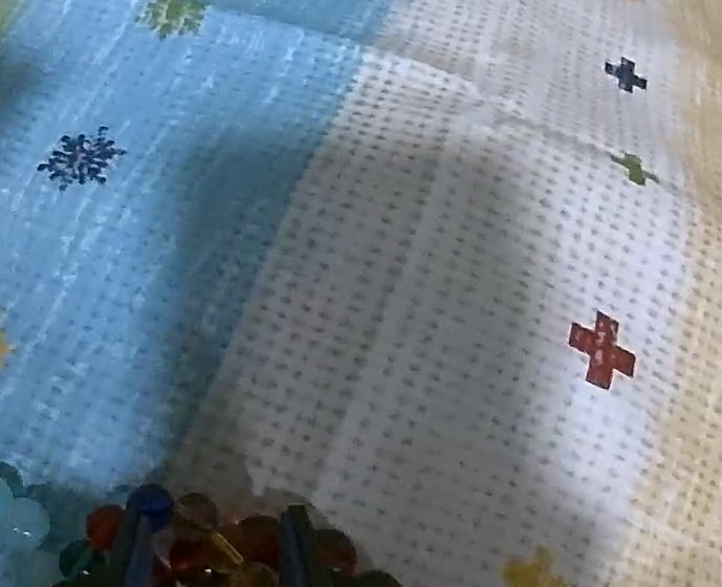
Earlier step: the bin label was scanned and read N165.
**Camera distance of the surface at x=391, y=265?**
154 millimetres

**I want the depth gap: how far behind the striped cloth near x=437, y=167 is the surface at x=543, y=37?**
39 millimetres

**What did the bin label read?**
The bin label read N165.

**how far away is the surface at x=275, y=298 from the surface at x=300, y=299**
6 millimetres

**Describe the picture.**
Two dark gripper tips are near shiny, colourful beads lying on a blue, white and beige cloth printed with small crosses and bursts.

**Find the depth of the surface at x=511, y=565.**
129 millimetres

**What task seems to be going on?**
The gripper seems to be picking up or putting down some colourful beads on a cloth.

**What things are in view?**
Patterned cloth, colourful beads, dark gripper tips

